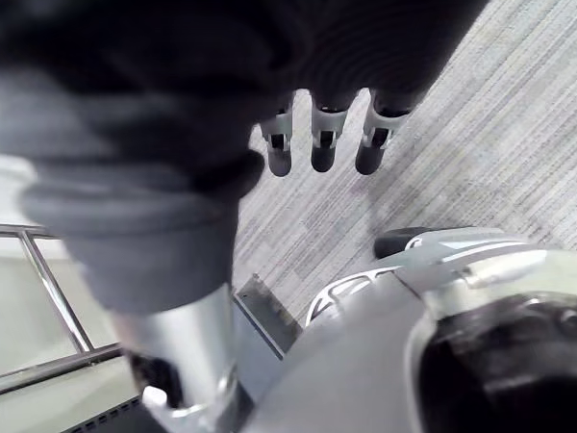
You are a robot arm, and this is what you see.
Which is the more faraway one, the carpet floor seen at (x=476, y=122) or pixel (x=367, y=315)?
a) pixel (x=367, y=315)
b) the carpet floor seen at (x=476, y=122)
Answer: b
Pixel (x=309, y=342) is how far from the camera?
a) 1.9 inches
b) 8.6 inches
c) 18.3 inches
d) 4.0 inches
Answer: d
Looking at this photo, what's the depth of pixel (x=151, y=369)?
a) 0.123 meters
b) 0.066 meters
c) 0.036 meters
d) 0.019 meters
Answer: b
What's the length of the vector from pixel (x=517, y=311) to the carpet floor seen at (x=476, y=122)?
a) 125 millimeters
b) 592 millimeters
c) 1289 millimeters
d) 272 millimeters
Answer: b
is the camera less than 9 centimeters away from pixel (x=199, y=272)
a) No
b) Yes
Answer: b
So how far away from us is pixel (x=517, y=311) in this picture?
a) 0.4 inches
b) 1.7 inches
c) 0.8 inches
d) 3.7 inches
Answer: d
